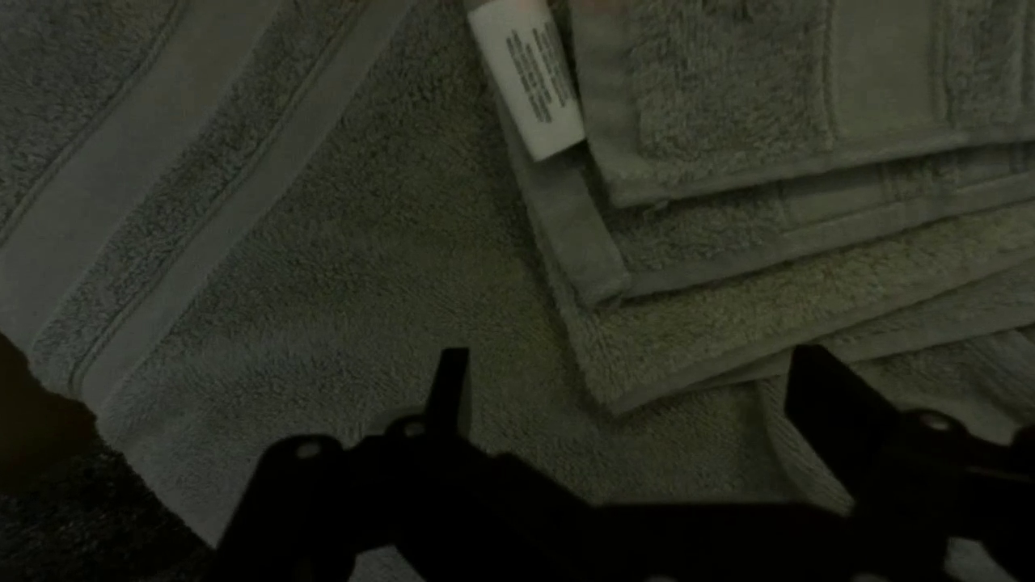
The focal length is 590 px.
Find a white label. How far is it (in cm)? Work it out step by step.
Position in the image: (529, 78)
Edge pixels: (496, 83), (564, 56)
Apparent size = sqrt((564 - 496)^2 + (83 - 56)^2) = 73 px
True size ≈ 2.1 cm
Depth = focal length * true size / apparent size = 590 * 2.1 / 73 = 17.0 cm
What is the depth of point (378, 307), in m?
0.203
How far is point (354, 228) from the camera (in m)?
0.201
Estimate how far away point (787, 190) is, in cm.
18.6
